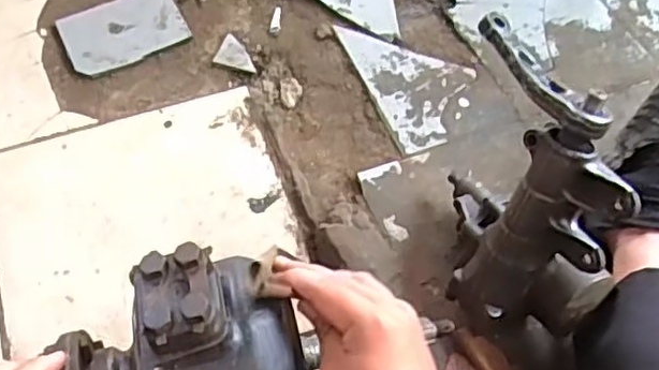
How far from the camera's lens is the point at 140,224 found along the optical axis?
932mm

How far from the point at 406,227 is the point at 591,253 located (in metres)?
0.254

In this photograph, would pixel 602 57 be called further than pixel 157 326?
Yes

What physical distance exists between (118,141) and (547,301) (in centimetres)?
61.6

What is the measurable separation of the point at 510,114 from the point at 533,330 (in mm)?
321

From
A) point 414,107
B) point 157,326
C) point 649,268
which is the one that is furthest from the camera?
point 414,107

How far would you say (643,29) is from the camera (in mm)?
1100

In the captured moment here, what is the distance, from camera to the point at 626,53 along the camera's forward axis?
108.2cm

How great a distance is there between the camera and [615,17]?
1115 millimetres

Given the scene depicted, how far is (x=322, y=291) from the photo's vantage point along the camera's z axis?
0.478 metres

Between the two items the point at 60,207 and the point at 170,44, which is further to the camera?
the point at 170,44

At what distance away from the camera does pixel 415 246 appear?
91.6 cm

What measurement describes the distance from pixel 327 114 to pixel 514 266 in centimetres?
38.3

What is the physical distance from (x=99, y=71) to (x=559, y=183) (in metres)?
0.693

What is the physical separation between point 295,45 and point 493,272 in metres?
0.496

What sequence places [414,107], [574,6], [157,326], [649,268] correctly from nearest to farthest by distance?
[157,326] < [649,268] < [414,107] < [574,6]

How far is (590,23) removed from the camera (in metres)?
1.111

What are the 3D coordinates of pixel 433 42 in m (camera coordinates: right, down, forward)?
(0.161, -0.223, 1.091)

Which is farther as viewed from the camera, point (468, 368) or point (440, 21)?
point (440, 21)

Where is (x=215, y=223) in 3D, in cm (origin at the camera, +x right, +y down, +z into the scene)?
(-15.4, 5.2, 93.3)

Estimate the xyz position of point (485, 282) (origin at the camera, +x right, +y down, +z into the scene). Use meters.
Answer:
(0.175, 0.110, 0.798)

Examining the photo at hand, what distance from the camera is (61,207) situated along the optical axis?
93.4 cm

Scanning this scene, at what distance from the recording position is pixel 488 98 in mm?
1036
